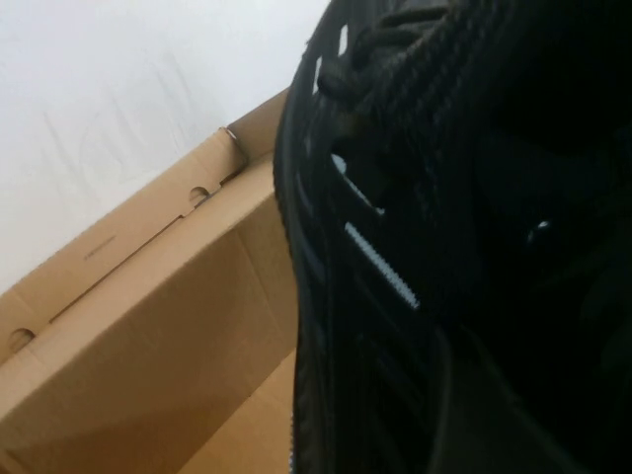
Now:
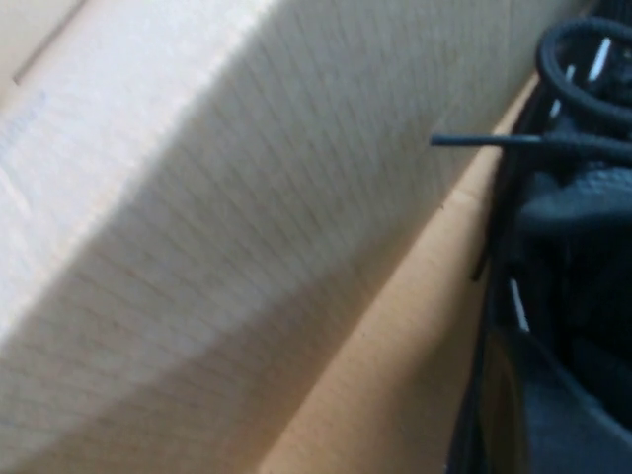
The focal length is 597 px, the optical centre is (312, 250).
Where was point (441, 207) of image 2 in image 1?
[245, 403]
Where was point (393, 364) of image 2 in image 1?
out of view
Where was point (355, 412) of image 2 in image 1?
out of view
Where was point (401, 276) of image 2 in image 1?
[218, 437]
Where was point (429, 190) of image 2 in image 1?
[232, 391]
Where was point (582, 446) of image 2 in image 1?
on the gripper
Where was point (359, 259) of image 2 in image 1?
[186, 418]
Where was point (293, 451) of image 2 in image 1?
out of view
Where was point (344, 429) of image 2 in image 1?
out of view
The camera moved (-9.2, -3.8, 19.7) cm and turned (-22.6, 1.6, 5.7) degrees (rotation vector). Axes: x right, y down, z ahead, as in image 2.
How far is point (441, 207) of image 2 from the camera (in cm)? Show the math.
In image 1: (245, 403)
Lens distortion: small
With the camera's turn undone = (245, 403) rotated by (22.6, -1.6, -5.7) degrees = (233, 171)
Disparity in x = 233 − 441 = -208 px
Pixels from centre = 233 − 312 = -79 px
Depth = (focal length × move right − pixels from centre × move ahead) / disparity = (597 × (-9.2) − (-79) × 19.7) / (-208) = (-5492.4 − (-1556.3)) / (-208) = -3936.1 / (-208) = 18.9 cm
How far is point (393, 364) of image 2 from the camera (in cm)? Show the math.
In image 1: out of view, so can't triangulate
Depth ≈ 17.9 cm
